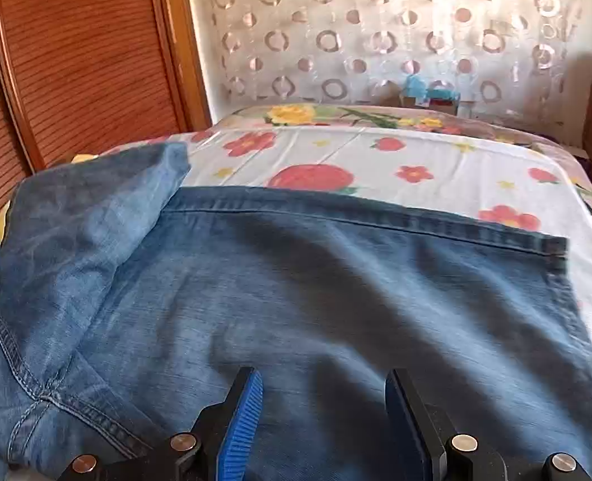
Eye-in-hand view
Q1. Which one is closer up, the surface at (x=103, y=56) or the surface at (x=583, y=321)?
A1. surface at (x=583, y=321)

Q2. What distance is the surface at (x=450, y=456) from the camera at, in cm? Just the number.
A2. 6.6

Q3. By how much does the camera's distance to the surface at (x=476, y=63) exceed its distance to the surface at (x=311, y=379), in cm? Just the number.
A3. 138.1

